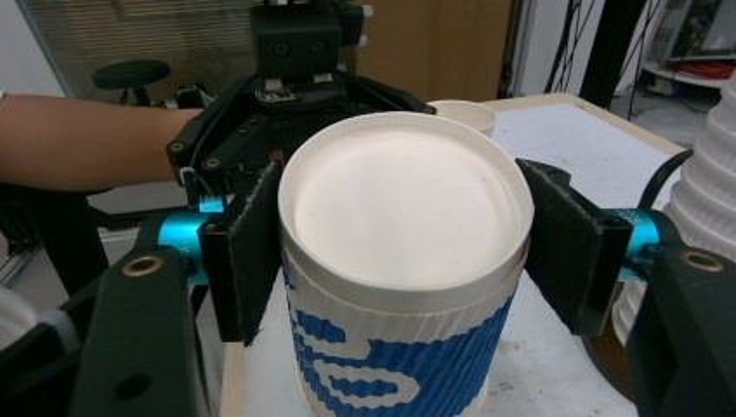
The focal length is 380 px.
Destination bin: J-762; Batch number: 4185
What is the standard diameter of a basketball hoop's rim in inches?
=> 18 inches
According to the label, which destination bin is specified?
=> J-762
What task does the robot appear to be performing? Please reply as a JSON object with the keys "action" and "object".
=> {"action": "gripping", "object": "paper cup"}
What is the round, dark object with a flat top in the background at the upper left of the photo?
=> It appears to be a black stool.
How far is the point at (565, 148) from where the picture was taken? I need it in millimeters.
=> 490
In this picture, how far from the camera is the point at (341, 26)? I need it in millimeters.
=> 190
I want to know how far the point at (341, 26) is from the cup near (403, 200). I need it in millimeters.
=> 136
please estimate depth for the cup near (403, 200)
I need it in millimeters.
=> 90
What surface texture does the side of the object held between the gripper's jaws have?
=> Ribbed, with fine ridges
